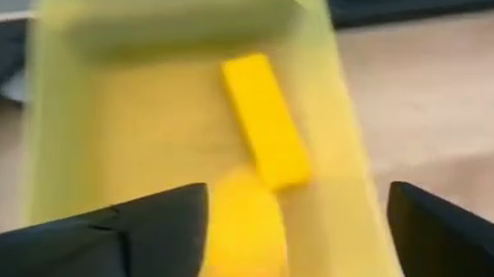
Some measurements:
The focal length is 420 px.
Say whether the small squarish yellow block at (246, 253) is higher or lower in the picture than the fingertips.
lower
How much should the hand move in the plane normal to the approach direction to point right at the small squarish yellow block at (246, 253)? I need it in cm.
left 1.7 / down 7.4
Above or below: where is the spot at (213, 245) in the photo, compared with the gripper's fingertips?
below
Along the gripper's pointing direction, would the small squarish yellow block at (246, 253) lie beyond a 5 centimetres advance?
yes
